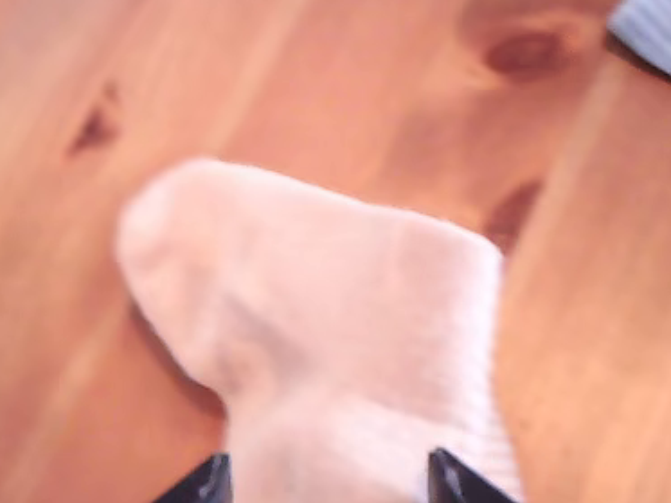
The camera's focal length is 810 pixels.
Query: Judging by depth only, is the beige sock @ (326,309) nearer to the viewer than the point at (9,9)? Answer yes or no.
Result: Yes.
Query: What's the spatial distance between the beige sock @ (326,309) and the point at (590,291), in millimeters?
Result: ~97 millimeters.
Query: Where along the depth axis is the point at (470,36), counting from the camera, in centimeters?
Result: ~25.8 centimeters.
